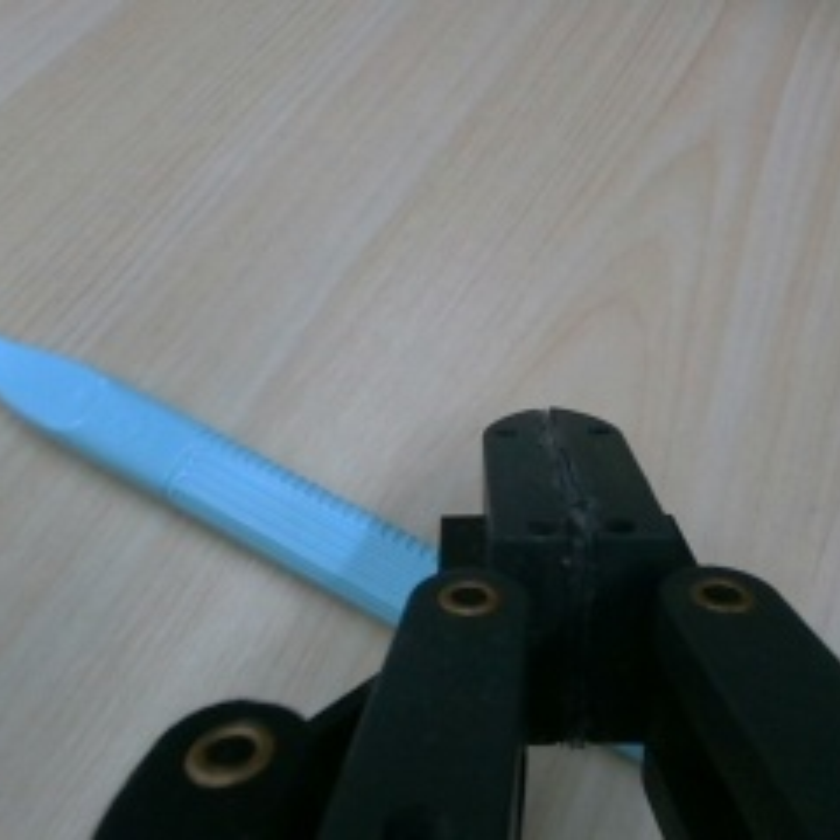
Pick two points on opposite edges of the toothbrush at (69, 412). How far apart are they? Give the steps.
Physical size ≈ 1.2 cm
Edge pixels: (56, 438), (93, 370)
Apparent size = sqrt((93 - 56)^2 + (438 - 370)^2) = 77 px
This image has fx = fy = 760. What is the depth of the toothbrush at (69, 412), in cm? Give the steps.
Depth = focal length * physical size / apparent size = 760 * 1.2 / 77 = 11.8 cm
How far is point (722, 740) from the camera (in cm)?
5.7
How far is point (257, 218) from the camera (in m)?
0.140
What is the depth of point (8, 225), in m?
0.135
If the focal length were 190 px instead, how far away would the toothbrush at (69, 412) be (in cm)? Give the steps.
Depth = focal length * physical size / apparent size = 190 * 1.2 / 77 = 3.0 cm
